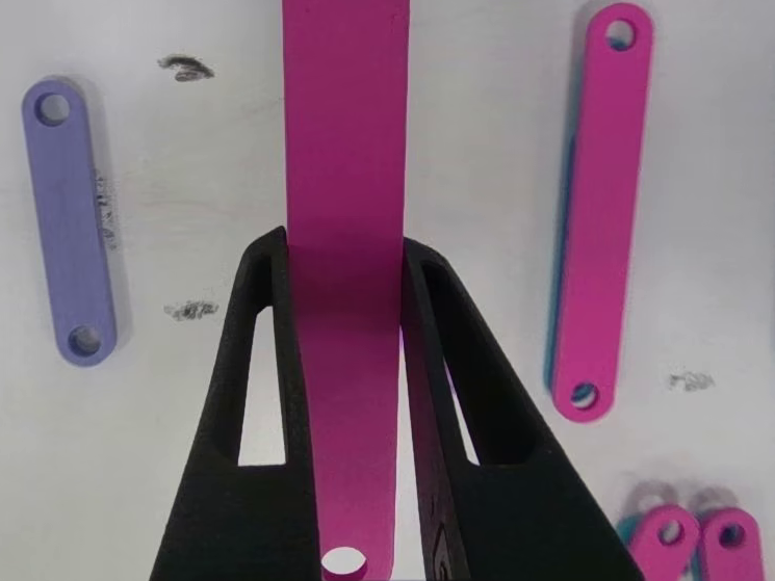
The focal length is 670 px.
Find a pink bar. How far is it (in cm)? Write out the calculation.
Location: (615, 87)
Opposite edges: (578, 421), (623, 3)
Apparent size = sqrt((623 - 578)^2 + (421 - 3)^2) = 420 px
Physical size: about 13.1 cm
Depth = focal length * physical size / apparent size = 670 * 13.1 / 420 = 20.9 cm
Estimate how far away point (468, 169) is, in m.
0.217
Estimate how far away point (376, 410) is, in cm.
13.0
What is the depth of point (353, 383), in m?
0.129
